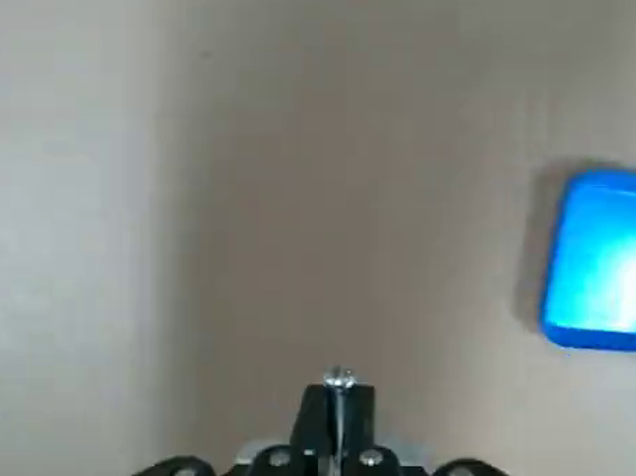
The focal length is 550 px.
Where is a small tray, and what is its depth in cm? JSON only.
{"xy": [618, 258], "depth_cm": 32.4}
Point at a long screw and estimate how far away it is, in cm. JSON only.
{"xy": [338, 384], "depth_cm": 14.5}
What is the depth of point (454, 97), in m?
0.306
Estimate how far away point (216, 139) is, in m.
0.286
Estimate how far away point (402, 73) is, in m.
0.299
